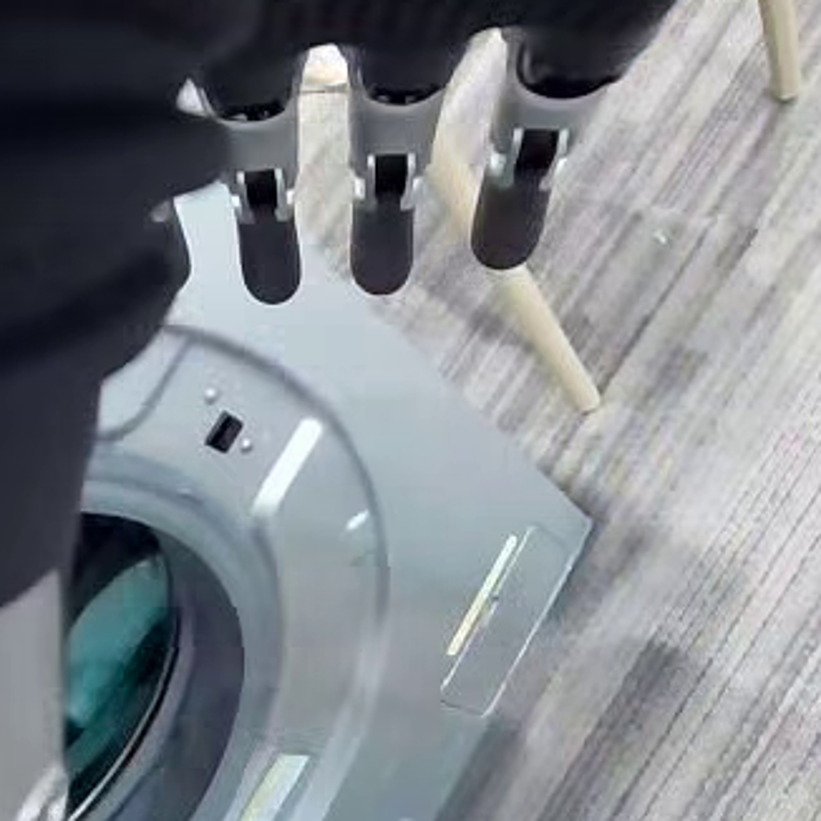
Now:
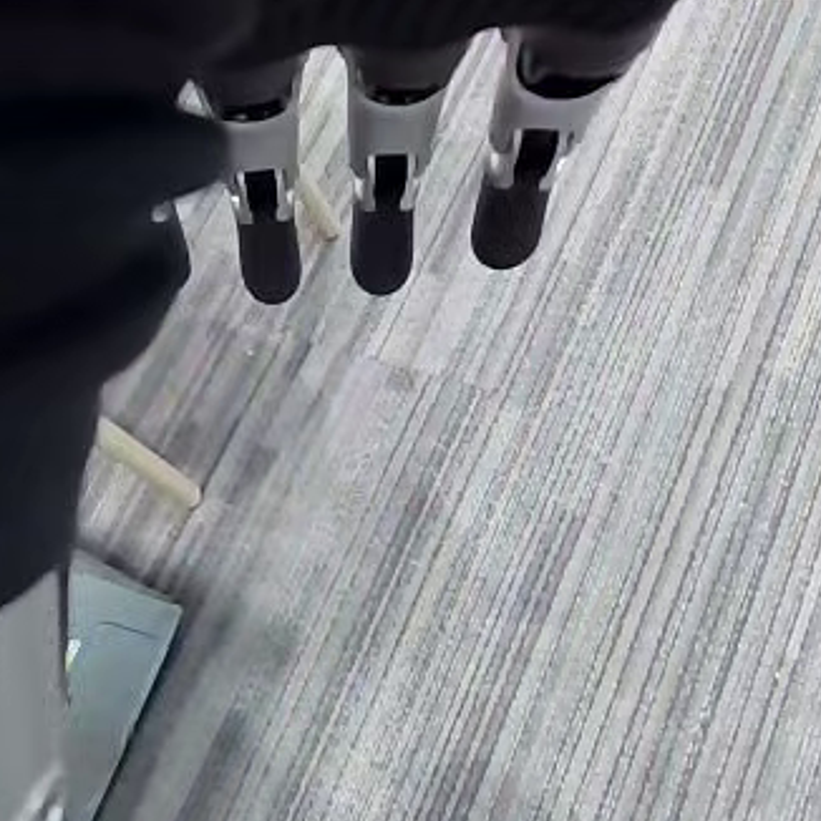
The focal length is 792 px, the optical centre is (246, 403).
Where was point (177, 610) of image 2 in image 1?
[588, 523]
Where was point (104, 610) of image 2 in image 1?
[535, 511]
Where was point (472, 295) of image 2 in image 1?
out of view
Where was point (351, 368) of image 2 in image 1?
out of view
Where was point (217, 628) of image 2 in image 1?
[628, 550]
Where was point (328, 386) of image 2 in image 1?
[787, 280]
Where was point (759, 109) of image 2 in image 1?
out of view
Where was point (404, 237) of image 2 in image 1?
on the gripper
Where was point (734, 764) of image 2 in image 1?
out of view
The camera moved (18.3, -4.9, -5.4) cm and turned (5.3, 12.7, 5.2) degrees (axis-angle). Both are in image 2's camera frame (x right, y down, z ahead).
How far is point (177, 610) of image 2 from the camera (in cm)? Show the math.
In image 1: (588, 523)
Lens distortion: small
Without the rotation = (588, 523) rotated by (-5.3, -12.7, -5.2) degrees = (411, 566)
Parallax in x = 411 - 177 = 234 px
Pixels from centre = 411 - 246 = 165 px
Depth = (focal length * move right - pixels from centre * move ahead) / parallax = (792 * 18.3 - 165 * (-5.4)) / 234 = (14493.6 - (-891)) / 234 = 15384.6 / 234 = 65.7 cm
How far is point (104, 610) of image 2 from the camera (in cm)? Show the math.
In image 1: (535, 511)
Lens distortion: small
Without the rotation = (535, 511) rotated by (-5.3, -12.7, -5.2) degrees = (362, 561)
Parallax in x = 362 - 104 = 258 px
Pixels from centre = 362 - 246 = 116 px
Depth = (focal length * move right - pixels from centre * move ahead) / parallax = (792 * 18.3 - 116 * (-5.4)) / 258 = (14493.6 - (-626.4)) / 258 = 15120 / 258 = 58.6 cm
